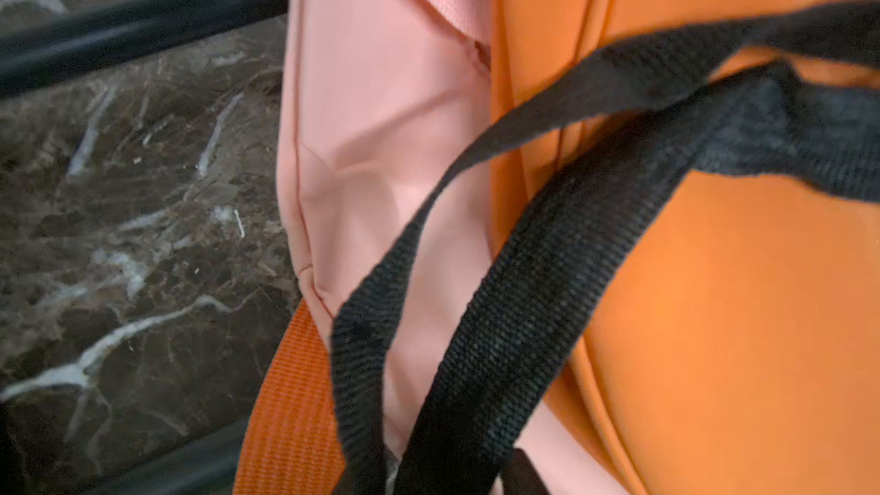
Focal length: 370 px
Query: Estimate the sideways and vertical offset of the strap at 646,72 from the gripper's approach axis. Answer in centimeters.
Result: It's 4.6 centimeters right and 8.6 centimeters up.
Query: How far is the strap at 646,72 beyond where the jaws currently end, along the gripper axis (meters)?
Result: About 0.029 meters along the axis.
